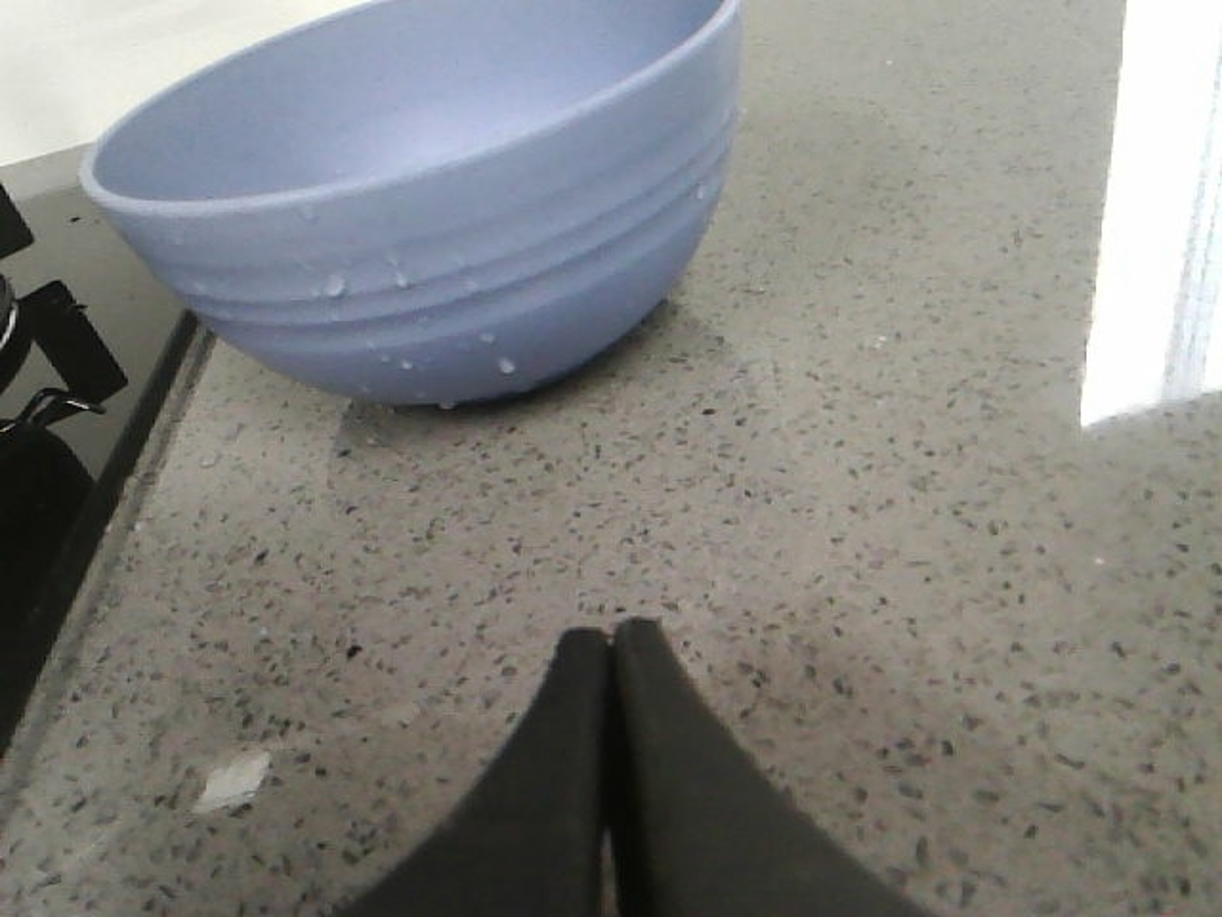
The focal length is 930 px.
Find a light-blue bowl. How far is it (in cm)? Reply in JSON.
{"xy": [432, 182], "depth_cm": 15.6}
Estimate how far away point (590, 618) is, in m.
0.169
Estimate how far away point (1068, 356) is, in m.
0.198
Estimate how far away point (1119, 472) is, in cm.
16.9
